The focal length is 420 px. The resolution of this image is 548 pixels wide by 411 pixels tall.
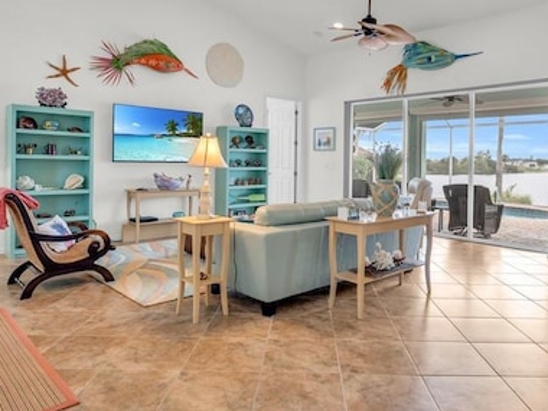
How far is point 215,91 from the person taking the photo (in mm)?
6843

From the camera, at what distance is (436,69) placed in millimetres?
6044

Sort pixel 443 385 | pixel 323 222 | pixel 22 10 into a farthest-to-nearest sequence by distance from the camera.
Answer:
pixel 22 10 → pixel 323 222 → pixel 443 385

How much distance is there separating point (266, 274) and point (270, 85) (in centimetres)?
498

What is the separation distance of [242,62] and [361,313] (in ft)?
16.9

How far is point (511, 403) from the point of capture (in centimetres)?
213

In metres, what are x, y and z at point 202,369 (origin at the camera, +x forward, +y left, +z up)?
(2.55, 0.40, -0.92)

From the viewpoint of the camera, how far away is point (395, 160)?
6757 millimetres

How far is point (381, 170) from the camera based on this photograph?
446cm

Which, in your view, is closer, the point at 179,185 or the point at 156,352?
the point at 156,352

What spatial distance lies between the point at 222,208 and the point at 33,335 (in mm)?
4124

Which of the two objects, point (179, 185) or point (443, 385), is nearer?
point (443, 385)

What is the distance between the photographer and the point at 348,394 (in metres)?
2.26

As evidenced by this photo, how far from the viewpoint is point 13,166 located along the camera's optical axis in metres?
5.06

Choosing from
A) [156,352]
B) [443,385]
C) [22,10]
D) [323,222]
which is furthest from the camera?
[22,10]

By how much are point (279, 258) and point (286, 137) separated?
499 centimetres

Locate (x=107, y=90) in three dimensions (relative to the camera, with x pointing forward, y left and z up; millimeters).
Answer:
(5885, 2275, 1603)

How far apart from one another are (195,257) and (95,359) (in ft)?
2.76

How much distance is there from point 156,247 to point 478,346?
415 centimetres

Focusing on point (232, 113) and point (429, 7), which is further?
point (232, 113)

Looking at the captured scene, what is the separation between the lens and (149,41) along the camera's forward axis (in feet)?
19.8

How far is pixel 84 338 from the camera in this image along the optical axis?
9.88 feet

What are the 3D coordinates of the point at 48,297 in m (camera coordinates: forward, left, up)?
(3.85, 1.91, -0.77)
